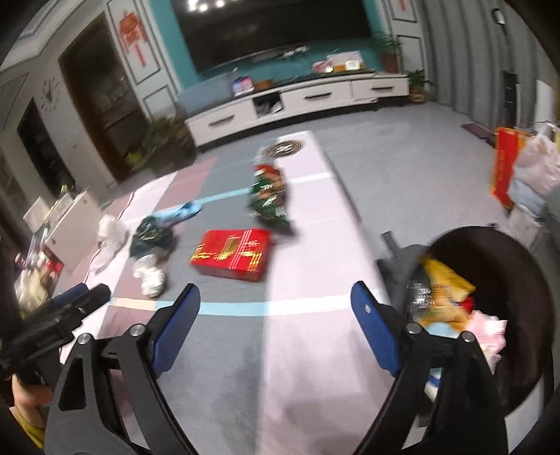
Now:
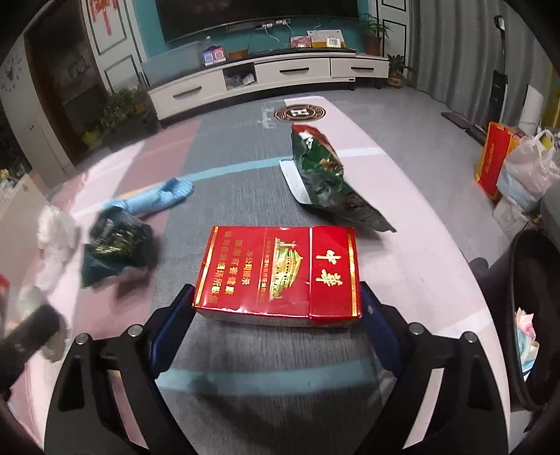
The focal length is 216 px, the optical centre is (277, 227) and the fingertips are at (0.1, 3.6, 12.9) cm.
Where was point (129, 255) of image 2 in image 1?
[157, 241]
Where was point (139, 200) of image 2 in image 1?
[168, 213]
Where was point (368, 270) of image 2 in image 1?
[279, 253]
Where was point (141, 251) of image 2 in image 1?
[164, 240]
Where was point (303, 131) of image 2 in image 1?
[260, 169]
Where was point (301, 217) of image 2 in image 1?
[252, 224]
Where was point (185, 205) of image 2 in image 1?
[196, 218]
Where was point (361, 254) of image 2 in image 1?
[279, 244]
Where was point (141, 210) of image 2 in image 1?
[169, 220]
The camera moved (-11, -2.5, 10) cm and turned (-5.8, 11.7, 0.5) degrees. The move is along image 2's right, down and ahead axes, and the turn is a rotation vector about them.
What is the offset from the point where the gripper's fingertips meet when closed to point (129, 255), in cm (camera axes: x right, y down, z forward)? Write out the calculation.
Match in image 1: (157, 241)
Lens distortion: too large to triangulate
Depth ≈ 13.6 cm
Right of the camera ≈ -11.4 cm
Down from the camera ≈ 2.2 cm
Offset = (right, down, depth) − fingertips = (-11.4, 2.2, 13.6) − (0.1, 3.6, 12.9) = (-11.5, -1.4, 0.7) cm
Between the fingers? no
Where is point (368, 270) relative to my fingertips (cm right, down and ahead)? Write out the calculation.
Match in image 1: (279, 253)
Lens distortion: small
Corrected for the turn = (279, 253) rotated by (5.8, -11.7, -0.5) degrees = (235, 231)
Shift in x = 235 − 368 = -133 px
Pixels from centre = 235 − 277 = -42 px
Depth = (focal length × move right − pixels from centre × move ahead) ÷ shift = (216 × (-11) − (-42) × 10) ÷ (-133) = (-2376 − (-420)) ÷ (-133) = -1956 ÷ (-133) = 14.7 cm
Right of the camera ≈ 6.7 cm
Down from the camera ≈ 3.2 cm
Offset = (right, down, depth) − fingertips = (6.7, 3.2, 14.7) − (0.1, 3.6, 12.9) = (6.6, -0.4, 1.8) cm
Between the fingers? no
